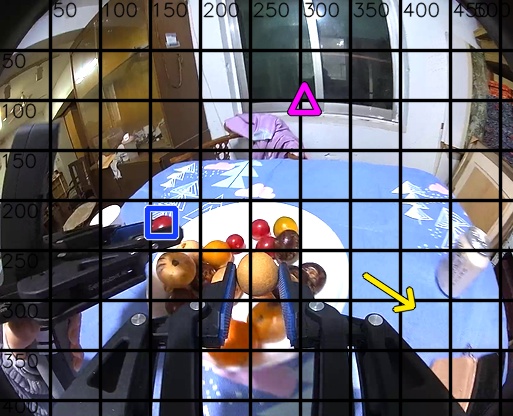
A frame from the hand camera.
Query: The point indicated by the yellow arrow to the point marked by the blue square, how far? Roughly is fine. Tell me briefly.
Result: I get 307 millimetres.
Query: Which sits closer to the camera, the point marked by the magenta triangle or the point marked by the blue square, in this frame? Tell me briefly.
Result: The point marked by the blue square, I think.
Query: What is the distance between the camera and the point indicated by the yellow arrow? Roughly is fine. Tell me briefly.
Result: I'd estimate 176 millimetres.
